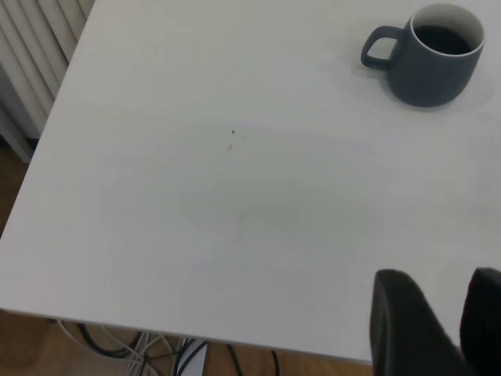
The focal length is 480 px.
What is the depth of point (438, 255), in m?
0.494
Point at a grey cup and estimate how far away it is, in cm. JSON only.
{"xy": [434, 56], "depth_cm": 50.5}
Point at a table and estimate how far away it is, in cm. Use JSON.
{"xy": [196, 235], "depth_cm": 50.7}
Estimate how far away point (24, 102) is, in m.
0.914
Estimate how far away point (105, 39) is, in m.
0.631
